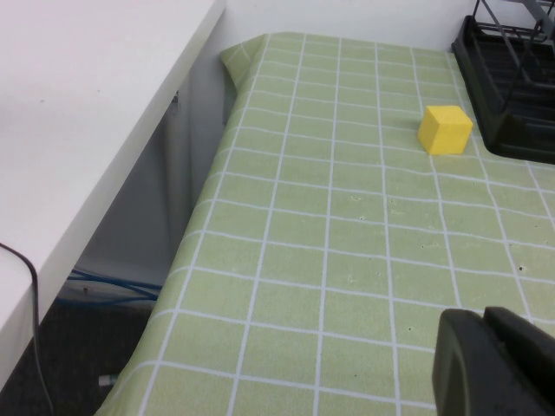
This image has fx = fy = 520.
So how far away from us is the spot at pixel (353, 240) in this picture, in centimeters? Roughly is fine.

roughly 43 cm

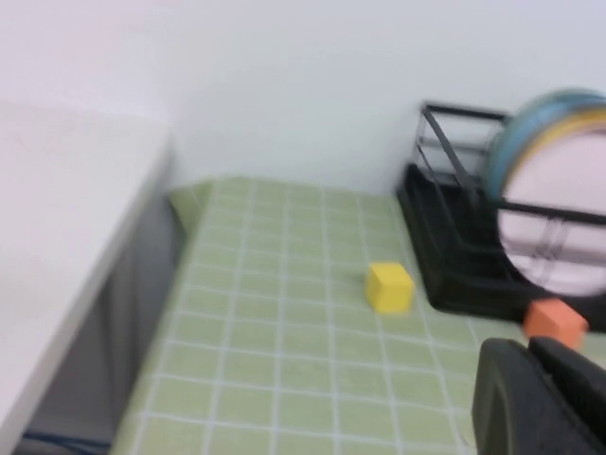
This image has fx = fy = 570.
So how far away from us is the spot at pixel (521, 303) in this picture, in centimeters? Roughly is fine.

roughly 60 cm

